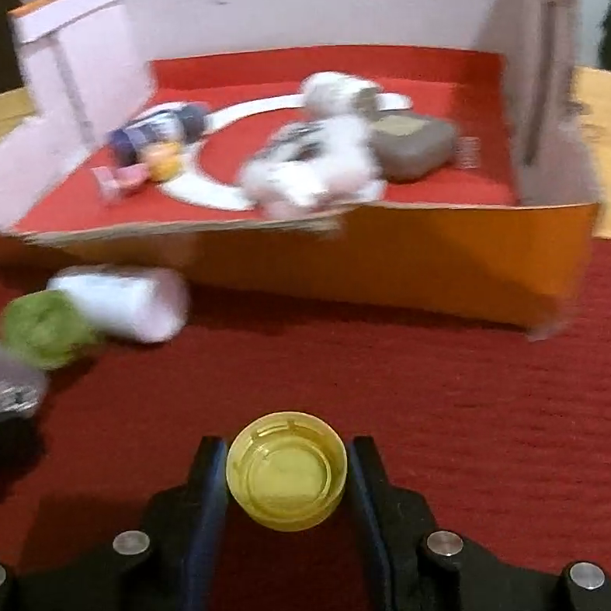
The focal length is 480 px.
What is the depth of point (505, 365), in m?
0.143
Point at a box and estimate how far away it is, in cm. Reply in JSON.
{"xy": [443, 253], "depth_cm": 12.5}
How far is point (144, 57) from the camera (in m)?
0.312
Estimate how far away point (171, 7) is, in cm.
27.9
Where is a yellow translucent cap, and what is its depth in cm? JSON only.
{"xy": [288, 480], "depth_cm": 11.2}
